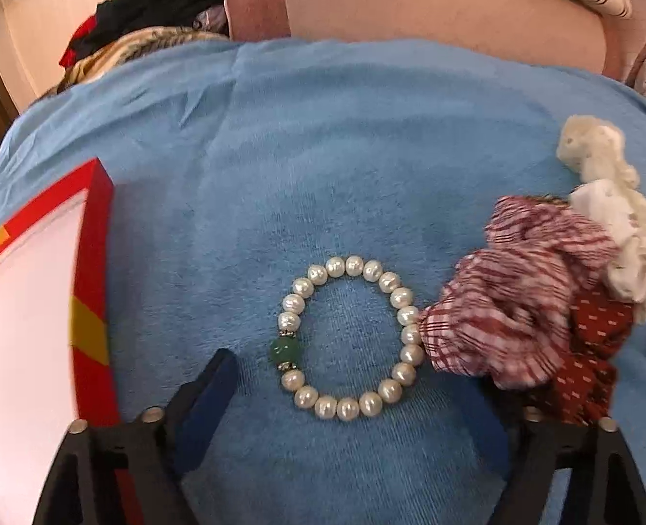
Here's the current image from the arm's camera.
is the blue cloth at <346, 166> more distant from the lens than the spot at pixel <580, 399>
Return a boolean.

True

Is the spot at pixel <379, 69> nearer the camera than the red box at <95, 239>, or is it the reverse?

The red box at <95, 239>.

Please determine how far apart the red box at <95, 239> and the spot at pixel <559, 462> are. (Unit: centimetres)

Around 22.7 centimeters.

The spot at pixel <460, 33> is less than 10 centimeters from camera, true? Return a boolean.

False

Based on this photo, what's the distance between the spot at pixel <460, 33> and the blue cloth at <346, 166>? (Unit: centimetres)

Around 39.9 centimeters.

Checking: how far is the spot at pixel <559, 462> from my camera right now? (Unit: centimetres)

Around 4.6 centimeters.

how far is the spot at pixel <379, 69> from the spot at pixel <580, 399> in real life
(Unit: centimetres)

Around 28.8 centimeters.

